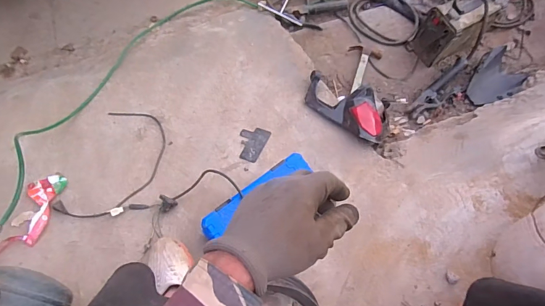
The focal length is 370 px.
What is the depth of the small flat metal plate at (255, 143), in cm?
108.1
